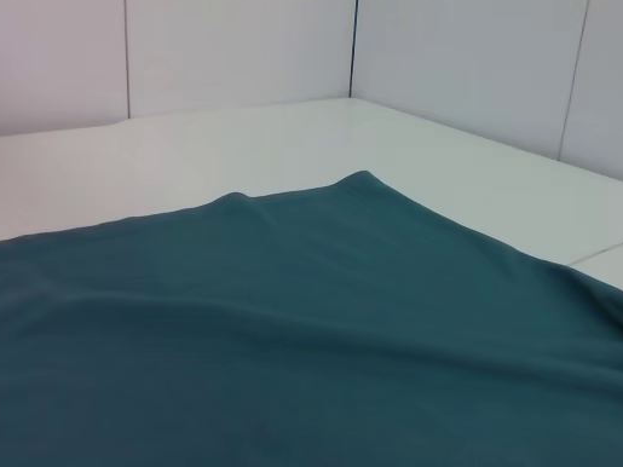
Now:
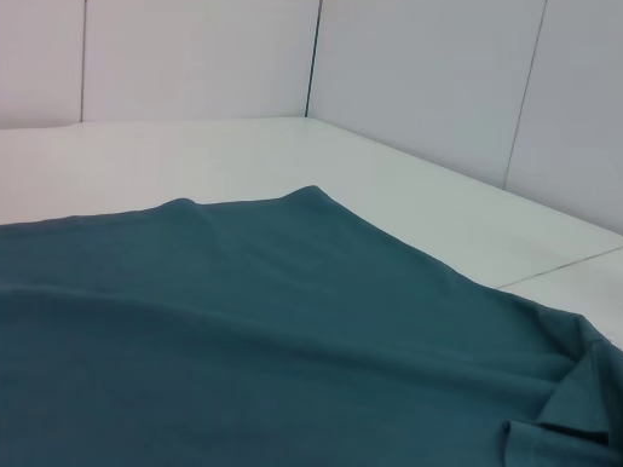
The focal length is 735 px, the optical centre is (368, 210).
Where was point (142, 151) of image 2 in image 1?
[190, 145]
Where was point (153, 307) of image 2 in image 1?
[215, 309]
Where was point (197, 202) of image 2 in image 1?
[249, 195]
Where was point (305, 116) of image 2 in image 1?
[349, 97]
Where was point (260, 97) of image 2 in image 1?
[303, 80]
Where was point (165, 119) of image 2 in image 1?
[210, 109]
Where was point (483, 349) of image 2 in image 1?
[554, 336]
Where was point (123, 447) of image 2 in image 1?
[199, 459]
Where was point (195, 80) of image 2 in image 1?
[237, 68]
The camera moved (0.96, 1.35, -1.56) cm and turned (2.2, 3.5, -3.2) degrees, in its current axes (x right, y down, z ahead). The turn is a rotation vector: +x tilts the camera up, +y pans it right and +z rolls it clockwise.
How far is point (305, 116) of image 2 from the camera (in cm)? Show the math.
Match in image 1: (349, 97)
Lens distortion: small
With the camera's turn undone = (349, 97) rotated by (-2.2, -3.5, 3.2) degrees = (310, 123)
Shift in y = 123 - 116 = 7 px, too small to triangulate
Depth by eye ~ 122.6 cm
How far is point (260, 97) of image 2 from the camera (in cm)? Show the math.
Match in image 1: (303, 80)
Lens distortion: small
With the camera's turn undone = (303, 80) rotated by (-2.2, -3.5, 3.2) degrees = (265, 103)
Shift in y = 103 - 97 = 6 px, too small to triangulate
Depth by eye ~ 114.7 cm
